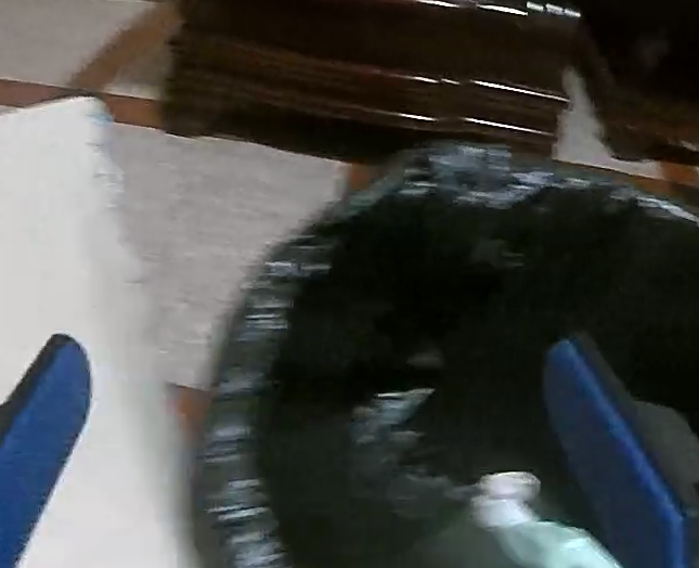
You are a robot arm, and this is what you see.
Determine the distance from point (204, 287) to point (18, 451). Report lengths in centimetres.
About 96.7 cm, straight-line.
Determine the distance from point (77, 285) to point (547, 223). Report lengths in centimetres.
About 26.1 cm, straight-line.
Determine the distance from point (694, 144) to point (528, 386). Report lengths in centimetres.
About 130.3 cm, straight-line.
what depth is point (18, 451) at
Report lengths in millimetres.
Close to 88 mm.
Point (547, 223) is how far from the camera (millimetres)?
367 mm, roughly.
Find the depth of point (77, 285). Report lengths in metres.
Roughly 0.335 m from the viewpoint.
